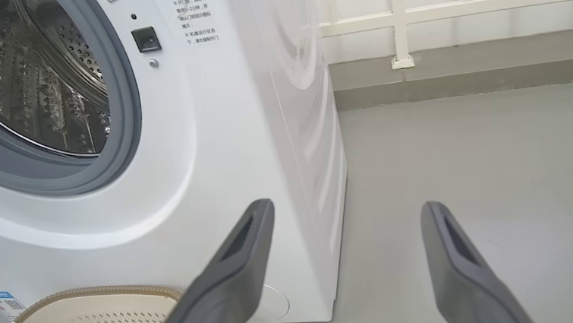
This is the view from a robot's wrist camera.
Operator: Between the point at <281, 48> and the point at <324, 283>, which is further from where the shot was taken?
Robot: Farther: the point at <324, 283>
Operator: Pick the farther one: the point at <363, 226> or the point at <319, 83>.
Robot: That would be the point at <363, 226>.
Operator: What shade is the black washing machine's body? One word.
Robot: White
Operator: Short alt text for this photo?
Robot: Gripper in front of a front-loading washer
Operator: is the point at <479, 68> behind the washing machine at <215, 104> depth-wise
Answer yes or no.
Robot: yes
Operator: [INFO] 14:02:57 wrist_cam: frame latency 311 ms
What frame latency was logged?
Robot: 311 ms
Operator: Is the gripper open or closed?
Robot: The gripper is open.
